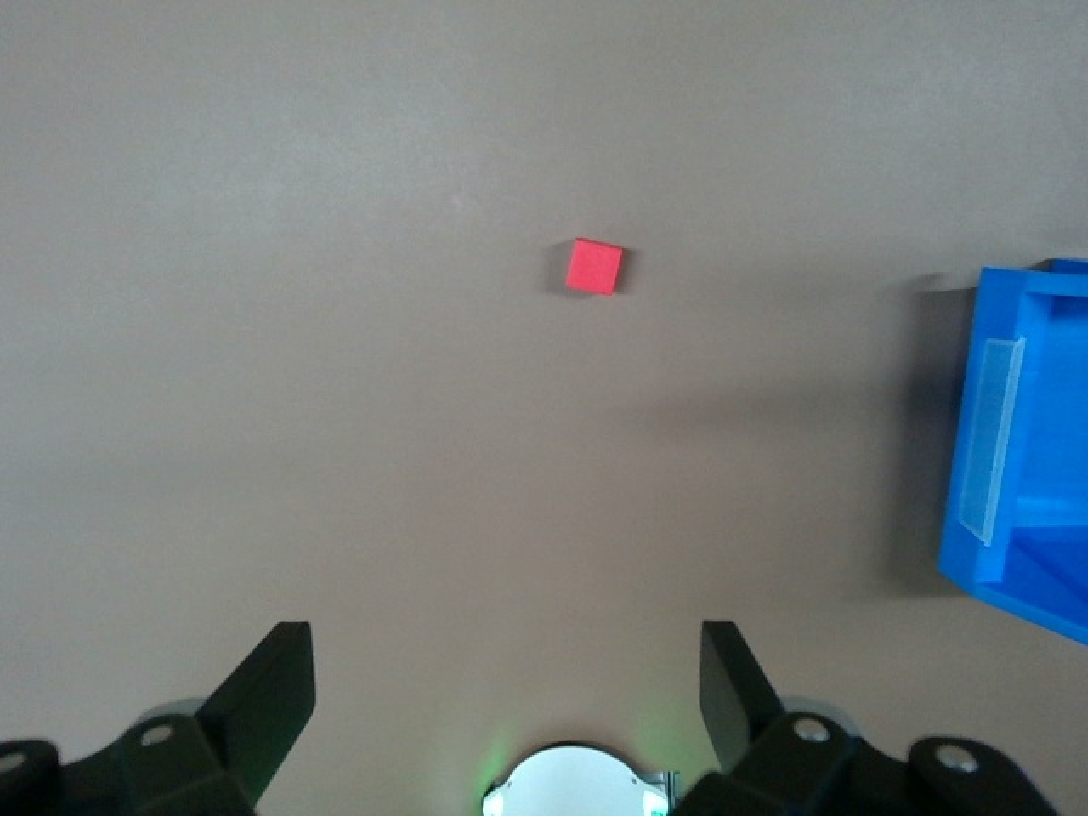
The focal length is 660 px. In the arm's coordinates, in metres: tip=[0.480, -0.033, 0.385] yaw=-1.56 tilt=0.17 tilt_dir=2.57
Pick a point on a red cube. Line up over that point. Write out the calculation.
Red cube: at (595, 262)
Going straight down, the gripper lands at: (579, 385)
Error right in the picture ≈ 0.015 m
Error up in the picture ≈ 0.097 m
Picture right, in the arm's axes = (cos(yaw), sin(yaw)) = (cos(-1.56), sin(-1.56)) = (0.011, -1.000)
Picture up, in the arm's axes = (-sin(yaw), cos(yaw)) = (1.000, 0.011)
Move = error right · picture right + error up · picture up = 0.015 · (0.011, -1.000) + 0.097 · (1.000, 0.011) = (0.097, -0.014) m
Target = tip + move = (0.480, -0.033) + (0.097, -0.014) = (0.577, -0.047) m
Length of the move = √(0.097² + (-0.014)²) = 0.098 m
Lined up to begin with (within 0.02 m)? 0.098 ≥ 0.02, so no
